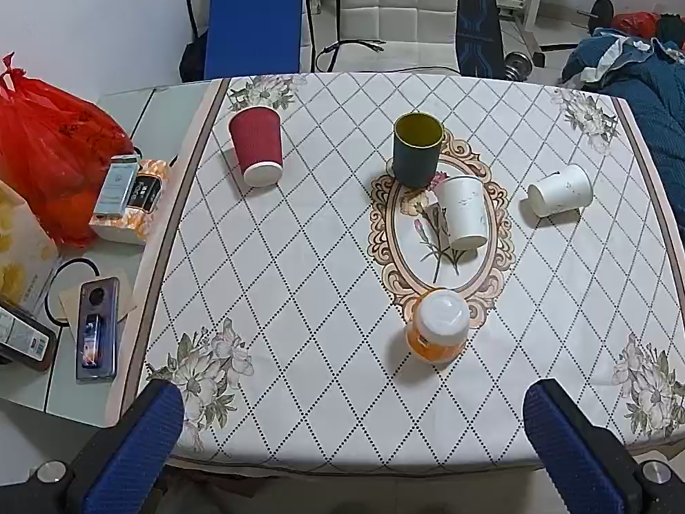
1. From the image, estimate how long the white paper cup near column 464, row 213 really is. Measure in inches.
4.2
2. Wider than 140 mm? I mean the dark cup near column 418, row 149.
No.
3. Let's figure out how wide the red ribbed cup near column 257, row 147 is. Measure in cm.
7.6
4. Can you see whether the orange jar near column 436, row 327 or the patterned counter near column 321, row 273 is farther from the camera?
patterned counter
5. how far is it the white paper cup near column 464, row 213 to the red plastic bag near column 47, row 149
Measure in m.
0.656
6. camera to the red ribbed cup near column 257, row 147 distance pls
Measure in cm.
63.2
